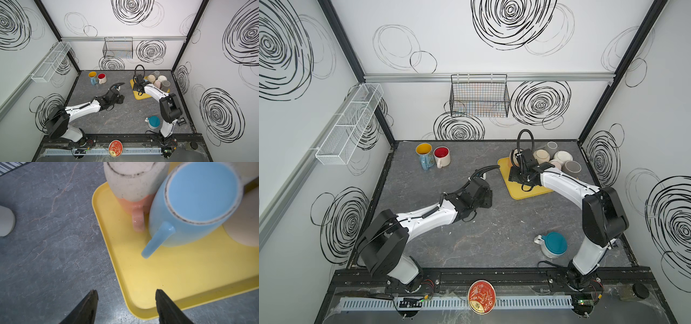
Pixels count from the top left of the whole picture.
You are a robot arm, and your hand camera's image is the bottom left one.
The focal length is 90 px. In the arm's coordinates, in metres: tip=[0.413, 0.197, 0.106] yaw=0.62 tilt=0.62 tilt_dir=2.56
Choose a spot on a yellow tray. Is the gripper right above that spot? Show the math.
Yellow tray: pixel (182, 274)
Where the gripper would land: (136, 274)
Gap right in the picture: about 0.083 m
Gap up in the picture: about 0.004 m
Picture right, in the arm's axes = (cos(yaw), sin(yaw)) = (cos(0.62), sin(0.62)) = (0.814, 0.581)
Picture up, in the arm's axes = (-sin(yaw), cos(yaw)) = (-0.581, 0.814)
Move = gap right * picture right + gap up * picture up = 0.083 * (0.814, 0.581) + 0.004 * (-0.581, 0.814) = (0.065, 0.051) m
Goal = tip + move = (0.413, 0.197) + (0.065, 0.051) = (0.478, 0.248) m
Length of the move = sqrt(0.065^2 + 0.051^2) = 0.083 m
Lined up (within 0.02 m)? 0.083 >= 0.02, so no
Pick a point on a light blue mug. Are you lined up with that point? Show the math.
Light blue mug: pixel (196, 204)
Where the gripper would land: (136, 274)
Gap right in the picture: about 0.064 m
Gap up in the picture: about 0.077 m
Picture right, in the arm's axes = (cos(yaw), sin(yaw)) = (cos(0.62), sin(0.62)) = (0.814, 0.581)
Picture up, in the arm's axes = (-sin(yaw), cos(yaw)) = (-0.581, 0.814)
Move = gap right * picture right + gap up * picture up = 0.064 * (0.814, 0.581) + 0.077 * (-0.581, 0.814) = (0.007, 0.100) m
Goal = tip + move = (0.413, 0.197) + (0.007, 0.100) = (0.420, 0.297) m
Length of the move = sqrt(0.007^2 + 0.100^2) = 0.100 m
Lined up (within 0.02 m)? 0.100 >= 0.02, so no
